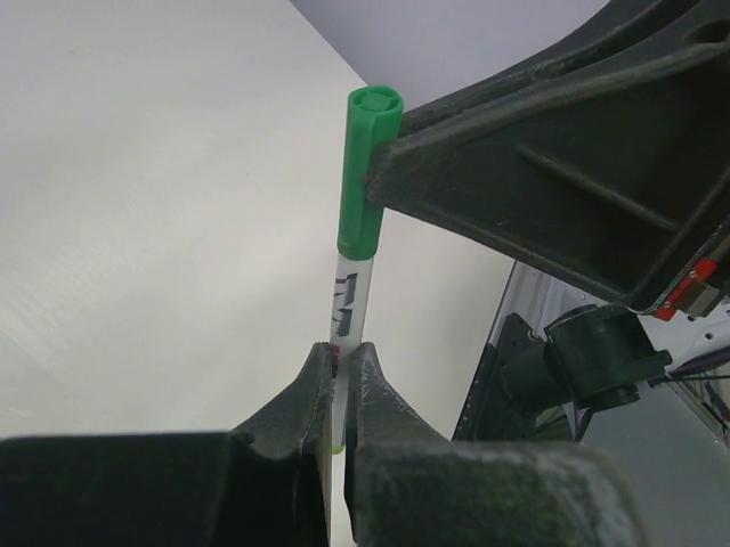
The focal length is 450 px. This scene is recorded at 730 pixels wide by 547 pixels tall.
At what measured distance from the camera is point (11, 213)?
27.0 cm

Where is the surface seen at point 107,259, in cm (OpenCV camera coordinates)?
(-17.4, -1.2, 29.2)

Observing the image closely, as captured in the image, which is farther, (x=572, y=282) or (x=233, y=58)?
(x=233, y=58)

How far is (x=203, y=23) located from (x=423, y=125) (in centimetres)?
46.6

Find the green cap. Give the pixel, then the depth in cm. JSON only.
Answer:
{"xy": [357, 182], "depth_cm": 10.5}

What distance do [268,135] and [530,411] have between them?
1.270 ft

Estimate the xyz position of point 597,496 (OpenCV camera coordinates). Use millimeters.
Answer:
(17, 16, 33)

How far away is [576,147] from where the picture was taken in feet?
0.335

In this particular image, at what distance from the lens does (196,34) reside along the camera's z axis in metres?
0.448

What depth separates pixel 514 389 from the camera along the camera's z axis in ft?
1.467

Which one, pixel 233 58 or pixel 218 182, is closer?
pixel 218 182

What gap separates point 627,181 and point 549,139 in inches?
1.03

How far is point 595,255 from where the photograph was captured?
12.0 cm

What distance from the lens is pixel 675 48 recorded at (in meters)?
0.094

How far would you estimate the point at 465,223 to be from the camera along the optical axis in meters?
0.107

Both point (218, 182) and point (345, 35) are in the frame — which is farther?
point (345, 35)

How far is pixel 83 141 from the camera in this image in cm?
32.1

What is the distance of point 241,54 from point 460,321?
1.237 feet

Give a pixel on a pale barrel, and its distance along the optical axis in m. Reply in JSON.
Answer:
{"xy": [348, 299], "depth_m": 0.130}
